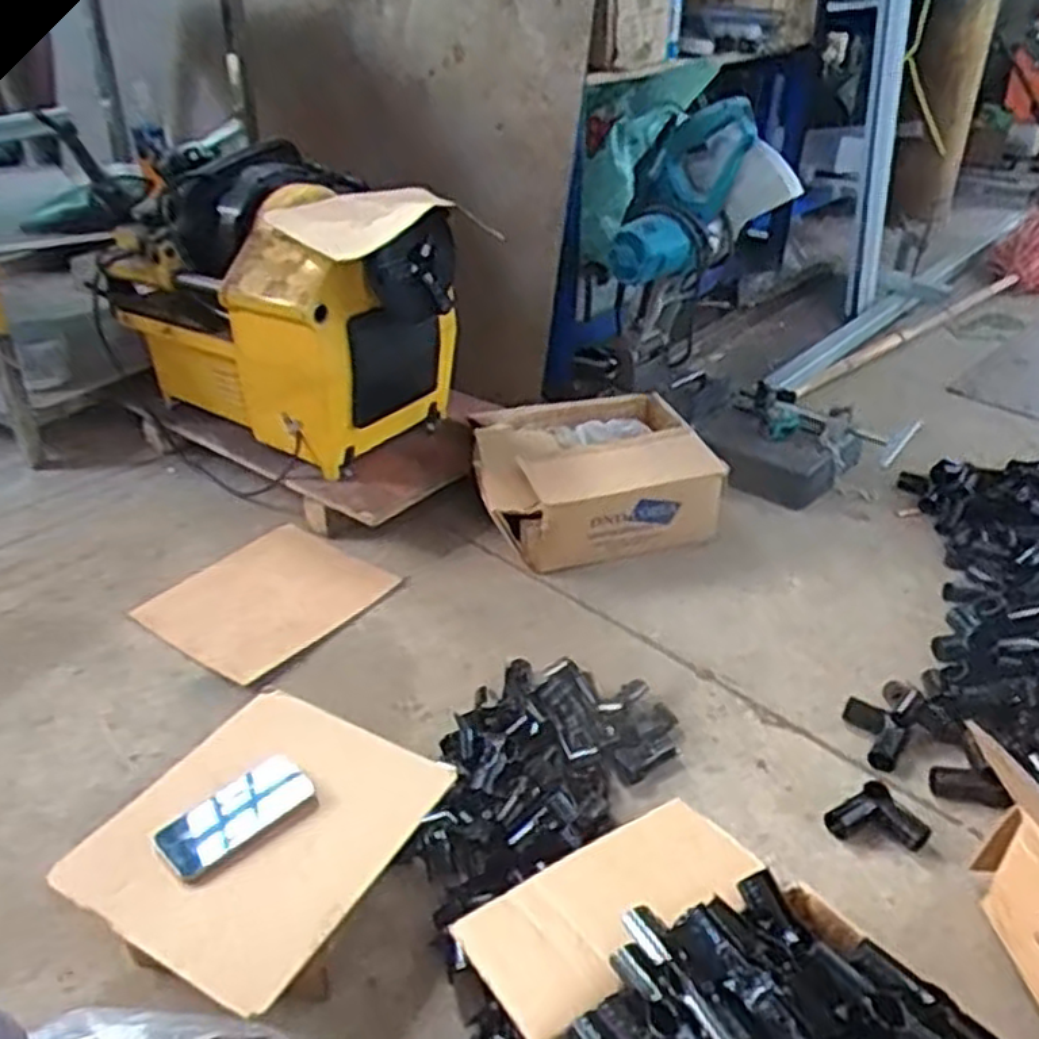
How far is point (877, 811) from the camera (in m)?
1.004
